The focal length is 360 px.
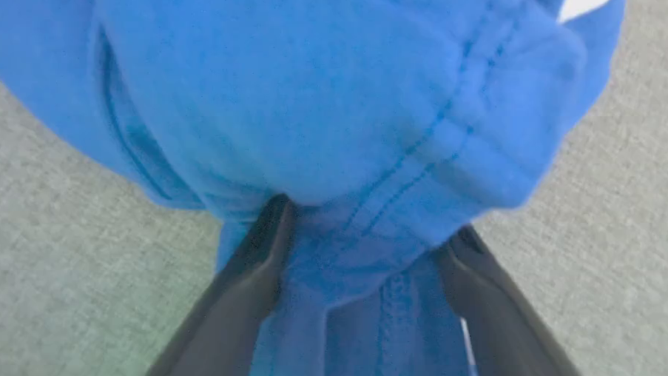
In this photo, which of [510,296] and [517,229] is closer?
[510,296]

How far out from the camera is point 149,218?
0.374 feet

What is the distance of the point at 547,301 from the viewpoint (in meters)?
0.12

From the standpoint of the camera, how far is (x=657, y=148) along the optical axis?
0.433 feet

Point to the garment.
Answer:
(322, 74)

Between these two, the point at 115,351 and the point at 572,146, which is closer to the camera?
the point at 115,351

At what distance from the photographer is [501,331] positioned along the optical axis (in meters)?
0.07

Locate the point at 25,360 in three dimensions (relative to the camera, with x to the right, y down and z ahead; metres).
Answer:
(-0.090, 0.050, 0.105)

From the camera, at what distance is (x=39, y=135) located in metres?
0.12

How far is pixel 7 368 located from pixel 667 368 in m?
0.21

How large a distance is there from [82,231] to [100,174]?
0.02m

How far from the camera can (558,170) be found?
12.5cm

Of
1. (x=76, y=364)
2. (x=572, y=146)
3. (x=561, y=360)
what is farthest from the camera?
(x=572, y=146)

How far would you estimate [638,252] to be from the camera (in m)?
0.12

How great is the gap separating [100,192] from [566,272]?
153mm

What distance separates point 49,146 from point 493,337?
0.453ft

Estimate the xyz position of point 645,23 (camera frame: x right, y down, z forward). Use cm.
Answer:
(13.4, -7.1, 14.5)

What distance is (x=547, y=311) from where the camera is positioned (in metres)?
0.12
